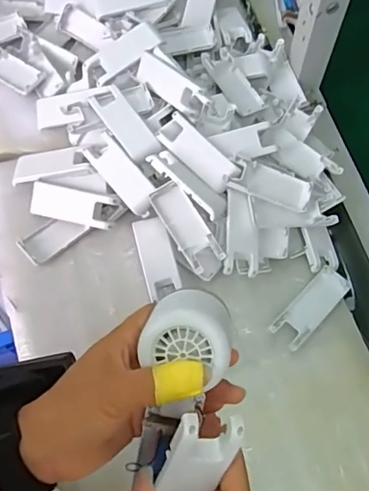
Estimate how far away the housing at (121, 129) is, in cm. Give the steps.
Opposite edges: (101, 88), (154, 154)
True span: about 10.0 cm
Span in the image = sqrt((154 - 101)^2 + (154 - 88)^2) = 85 px
Focal length: about 490 px
Distance from the camera = focal length * true span / span in the image = 490 * 10.0 / 85 = 57.6 cm
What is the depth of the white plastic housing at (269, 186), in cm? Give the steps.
Opposite edges: (233, 179), (306, 207)
True span: about 9.1 cm
Span in the image = sqrt((306 - 233)^2 + (207 - 179)^2) = 78 px
Distance from the camera = focal length * true span / span in the image = 490 * 9.1 / 78 = 57.2 cm
